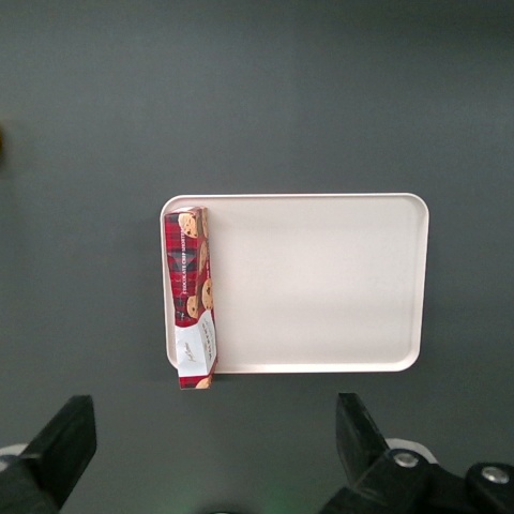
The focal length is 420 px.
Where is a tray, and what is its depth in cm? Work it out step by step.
Location: (319, 273)
Endpoints: (294, 195), (296, 372)
Size in pixels = √((296 - 294)² + (372 - 195)²) = 177 px
Physical size ≈ 26.6 cm
Depth = focal length × physical size / size in pixels = 420 × 26.6 / 177 = 63.1 cm
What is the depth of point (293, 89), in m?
0.565
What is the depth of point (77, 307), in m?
0.625
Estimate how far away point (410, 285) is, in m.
0.610
